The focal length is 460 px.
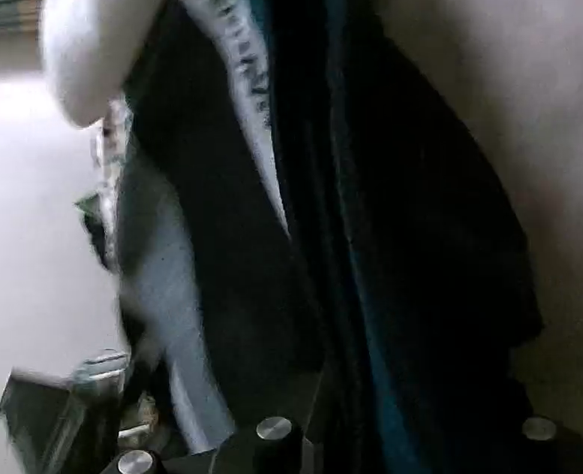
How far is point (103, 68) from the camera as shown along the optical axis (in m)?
0.335

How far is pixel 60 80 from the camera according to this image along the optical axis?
13.66 inches

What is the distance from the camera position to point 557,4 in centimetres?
8.9

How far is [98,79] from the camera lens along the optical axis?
34.5 cm

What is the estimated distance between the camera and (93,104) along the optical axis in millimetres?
377
